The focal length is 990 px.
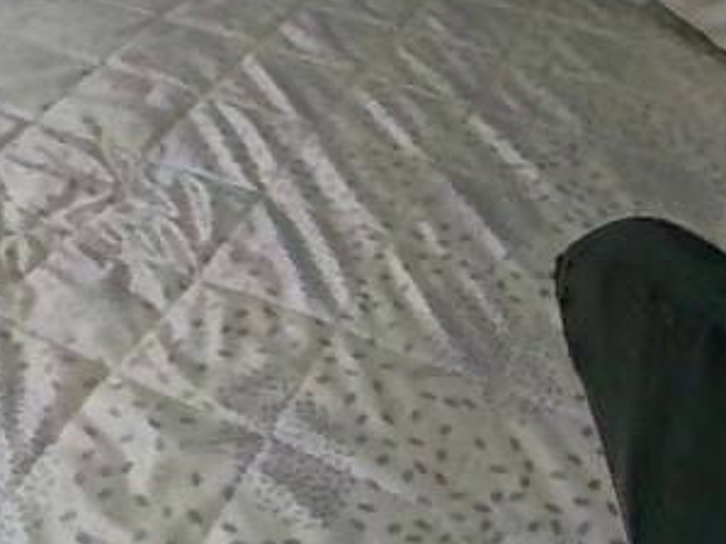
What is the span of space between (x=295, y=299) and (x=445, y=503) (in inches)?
6.18

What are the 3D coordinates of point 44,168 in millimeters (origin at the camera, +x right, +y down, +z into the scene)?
(-224, -72, 674)

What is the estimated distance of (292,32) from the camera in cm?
85.4

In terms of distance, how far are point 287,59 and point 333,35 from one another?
0.060 meters

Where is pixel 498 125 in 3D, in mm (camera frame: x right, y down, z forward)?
(104, -115, 793)

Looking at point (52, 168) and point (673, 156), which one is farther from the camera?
point (673, 156)

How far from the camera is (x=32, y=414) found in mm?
523

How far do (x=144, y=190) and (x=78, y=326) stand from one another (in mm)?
133

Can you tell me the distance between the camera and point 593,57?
2.944 ft

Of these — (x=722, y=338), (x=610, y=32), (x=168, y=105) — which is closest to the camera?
(x=722, y=338)

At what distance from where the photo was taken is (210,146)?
0.720 meters

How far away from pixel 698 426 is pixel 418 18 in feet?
2.806

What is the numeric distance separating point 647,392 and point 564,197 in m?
0.655

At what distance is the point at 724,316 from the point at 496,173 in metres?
0.669

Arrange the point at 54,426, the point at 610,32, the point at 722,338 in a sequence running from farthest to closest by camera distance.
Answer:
the point at 610,32
the point at 54,426
the point at 722,338

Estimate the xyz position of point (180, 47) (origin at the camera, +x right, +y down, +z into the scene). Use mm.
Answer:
(-152, -189, 813)

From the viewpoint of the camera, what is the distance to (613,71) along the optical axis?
0.884m

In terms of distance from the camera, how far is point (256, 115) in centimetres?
75.6

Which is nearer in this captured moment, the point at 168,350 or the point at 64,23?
the point at 168,350

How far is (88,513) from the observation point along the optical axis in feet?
1.601

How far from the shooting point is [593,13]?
0.956 m

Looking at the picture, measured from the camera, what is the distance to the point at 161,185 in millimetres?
679
